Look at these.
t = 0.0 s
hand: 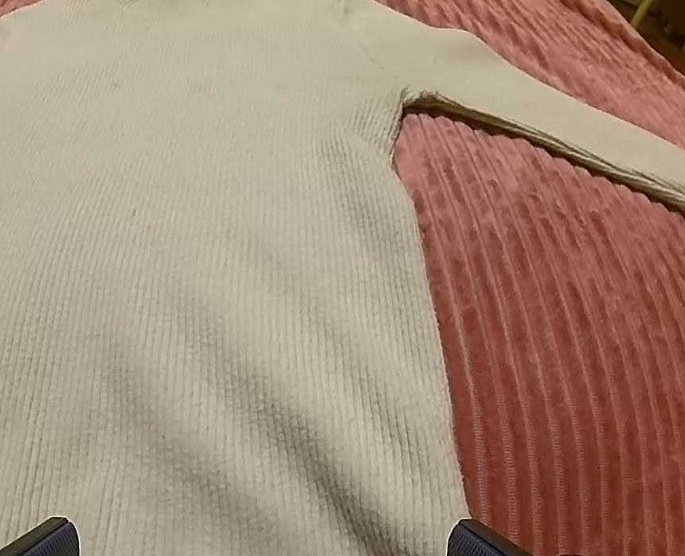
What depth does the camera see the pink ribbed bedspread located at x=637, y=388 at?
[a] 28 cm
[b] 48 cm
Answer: a
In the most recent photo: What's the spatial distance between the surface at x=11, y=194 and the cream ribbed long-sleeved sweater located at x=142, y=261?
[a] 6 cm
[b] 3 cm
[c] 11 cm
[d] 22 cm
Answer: c
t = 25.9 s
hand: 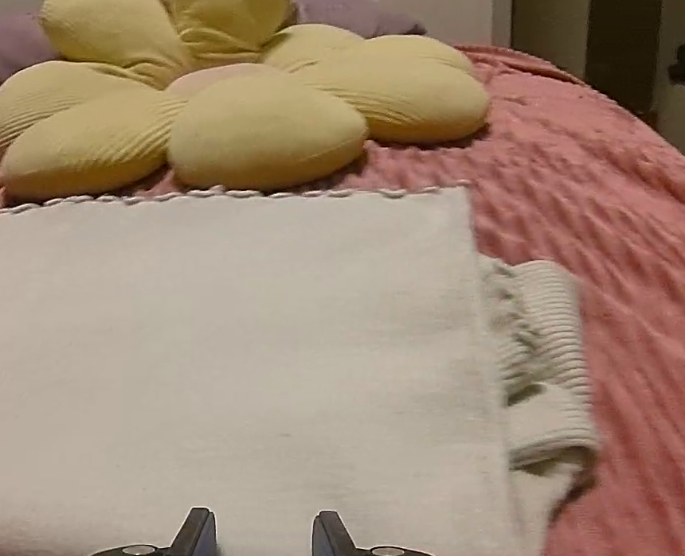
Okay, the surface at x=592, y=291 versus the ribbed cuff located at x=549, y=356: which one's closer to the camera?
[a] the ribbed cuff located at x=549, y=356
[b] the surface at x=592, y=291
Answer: a
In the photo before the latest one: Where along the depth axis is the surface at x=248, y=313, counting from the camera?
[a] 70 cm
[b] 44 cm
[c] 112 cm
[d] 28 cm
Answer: d
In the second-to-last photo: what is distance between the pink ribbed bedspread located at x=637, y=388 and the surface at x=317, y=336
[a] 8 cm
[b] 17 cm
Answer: b
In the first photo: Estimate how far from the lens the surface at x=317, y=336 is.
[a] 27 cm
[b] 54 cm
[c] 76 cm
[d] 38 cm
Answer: a
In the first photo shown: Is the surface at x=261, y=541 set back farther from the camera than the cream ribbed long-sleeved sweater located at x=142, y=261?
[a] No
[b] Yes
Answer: a
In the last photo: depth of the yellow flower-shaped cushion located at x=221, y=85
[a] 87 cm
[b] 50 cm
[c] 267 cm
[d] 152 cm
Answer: b
